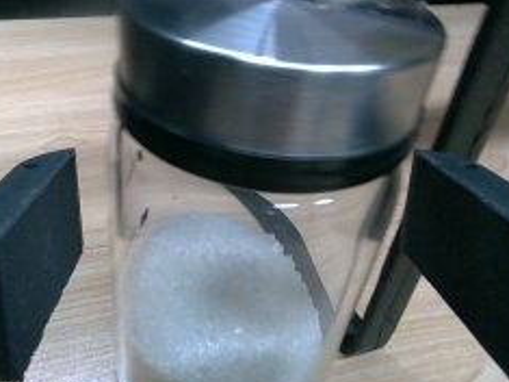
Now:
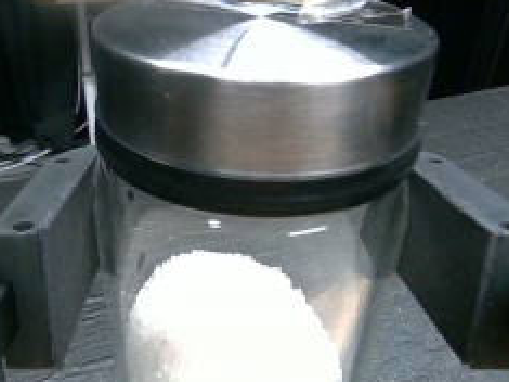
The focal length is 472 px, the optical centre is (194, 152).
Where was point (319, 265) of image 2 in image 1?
moved
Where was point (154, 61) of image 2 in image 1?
moved
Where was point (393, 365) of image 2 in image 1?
out of view
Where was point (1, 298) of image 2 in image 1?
on the gripper
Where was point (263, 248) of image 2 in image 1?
moved
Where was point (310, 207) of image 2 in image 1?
on the gripper
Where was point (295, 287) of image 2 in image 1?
moved
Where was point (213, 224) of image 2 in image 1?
moved
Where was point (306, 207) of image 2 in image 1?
on the gripper
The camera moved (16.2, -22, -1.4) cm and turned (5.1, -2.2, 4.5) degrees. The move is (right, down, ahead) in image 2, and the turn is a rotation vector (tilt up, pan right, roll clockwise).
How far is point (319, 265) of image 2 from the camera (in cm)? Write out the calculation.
In image 1: it moved, so can't triangulate
Depth by eye ~ 7.2 cm
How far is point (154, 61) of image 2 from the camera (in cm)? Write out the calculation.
In image 1: it moved, so can't triangulate
Depth by eye ~ 6.4 cm
